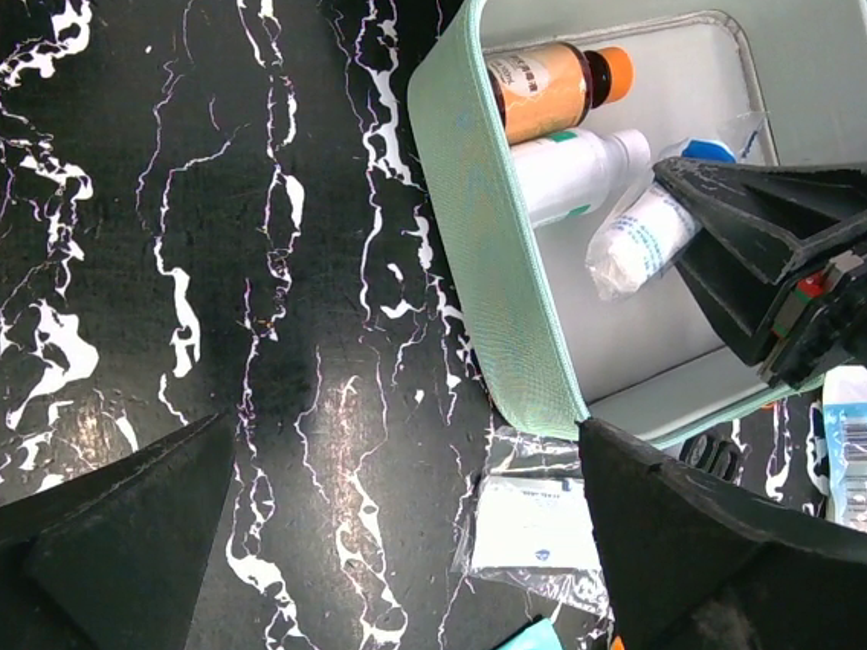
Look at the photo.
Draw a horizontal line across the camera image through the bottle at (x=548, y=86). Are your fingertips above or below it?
Below
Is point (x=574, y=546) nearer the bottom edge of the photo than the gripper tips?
Yes
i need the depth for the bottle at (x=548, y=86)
29.2cm
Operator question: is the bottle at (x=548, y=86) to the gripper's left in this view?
No
